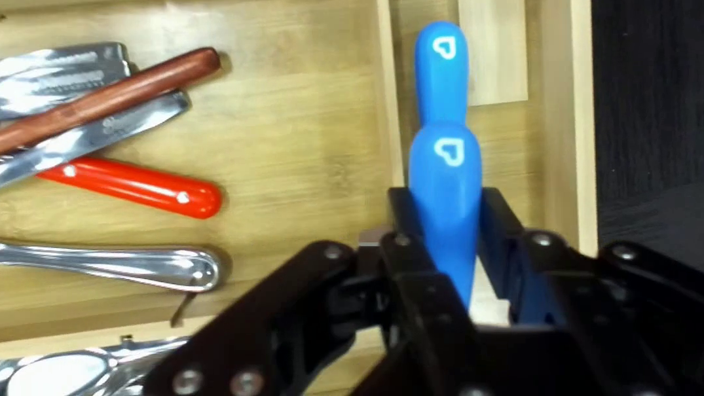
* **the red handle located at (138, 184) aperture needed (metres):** 0.017
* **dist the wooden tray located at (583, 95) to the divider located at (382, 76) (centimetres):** 8.6
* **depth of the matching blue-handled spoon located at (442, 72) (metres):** 0.200
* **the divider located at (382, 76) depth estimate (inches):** 8.1
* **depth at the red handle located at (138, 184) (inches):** 9.0
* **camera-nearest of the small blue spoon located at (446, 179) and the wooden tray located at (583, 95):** small blue spoon
